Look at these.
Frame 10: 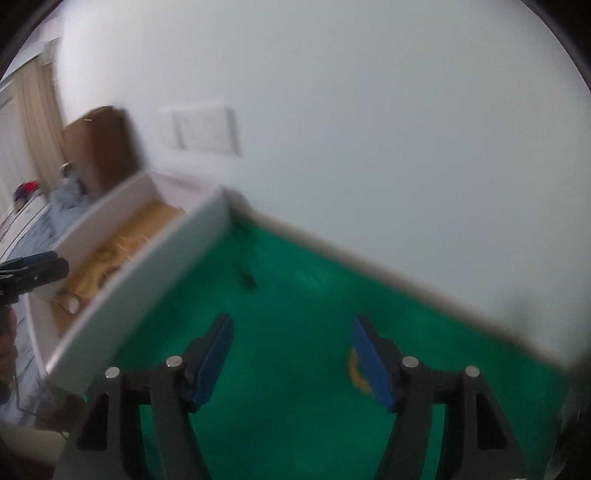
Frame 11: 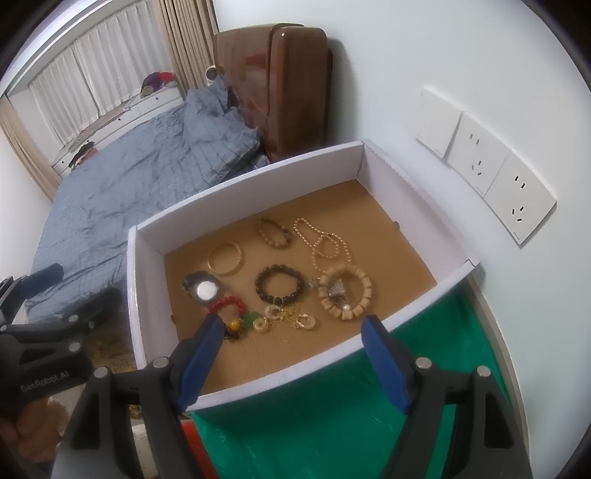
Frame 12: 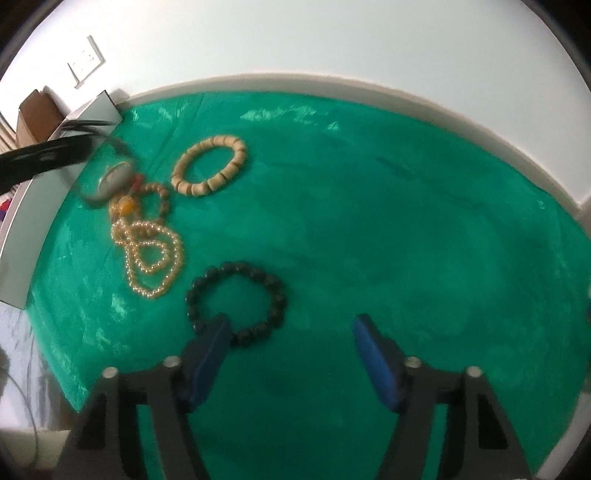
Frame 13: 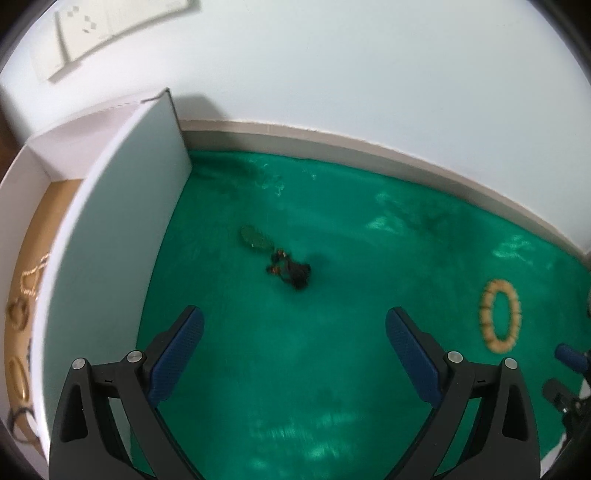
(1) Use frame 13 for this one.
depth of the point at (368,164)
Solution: ~19.6 centimeters
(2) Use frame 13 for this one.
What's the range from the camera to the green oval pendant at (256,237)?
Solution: ~18.7 centimeters
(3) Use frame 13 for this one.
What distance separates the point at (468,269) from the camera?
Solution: ~18.8 centimeters
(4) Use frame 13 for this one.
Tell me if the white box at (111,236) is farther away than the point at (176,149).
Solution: no
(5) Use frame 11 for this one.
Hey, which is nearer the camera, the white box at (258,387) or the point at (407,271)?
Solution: the white box at (258,387)
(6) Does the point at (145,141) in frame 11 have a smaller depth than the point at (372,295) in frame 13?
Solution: no
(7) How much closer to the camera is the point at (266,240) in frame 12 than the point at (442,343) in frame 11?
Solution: 9.6 centimeters
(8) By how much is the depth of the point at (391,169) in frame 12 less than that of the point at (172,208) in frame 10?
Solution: 33.1 centimeters
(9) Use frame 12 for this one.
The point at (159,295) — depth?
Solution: ~17.7 centimeters
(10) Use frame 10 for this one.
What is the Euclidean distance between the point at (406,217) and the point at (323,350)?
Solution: ~21.6 centimeters
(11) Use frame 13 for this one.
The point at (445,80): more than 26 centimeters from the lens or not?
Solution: no
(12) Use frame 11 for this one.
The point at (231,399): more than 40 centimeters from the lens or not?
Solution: no
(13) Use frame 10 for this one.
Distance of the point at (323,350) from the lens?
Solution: ~29.9 centimeters
